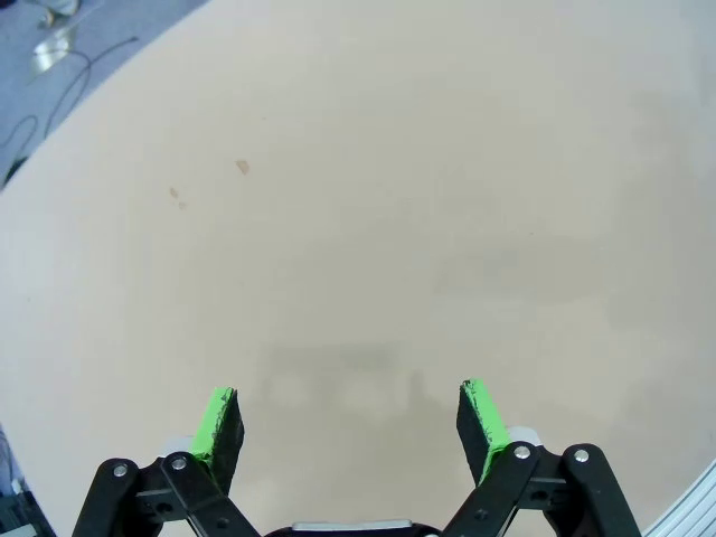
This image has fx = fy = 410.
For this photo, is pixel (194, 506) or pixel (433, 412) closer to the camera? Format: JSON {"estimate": "pixel (194, 506)"}
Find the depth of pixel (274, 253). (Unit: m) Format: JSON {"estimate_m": 0.265}
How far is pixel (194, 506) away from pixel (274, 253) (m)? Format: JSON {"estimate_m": 0.200}
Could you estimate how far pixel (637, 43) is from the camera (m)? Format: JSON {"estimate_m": 0.258}
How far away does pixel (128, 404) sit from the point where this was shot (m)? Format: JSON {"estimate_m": 0.264}
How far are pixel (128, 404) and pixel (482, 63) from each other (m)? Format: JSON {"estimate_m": 0.373}
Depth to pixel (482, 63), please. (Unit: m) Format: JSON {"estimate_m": 0.268}
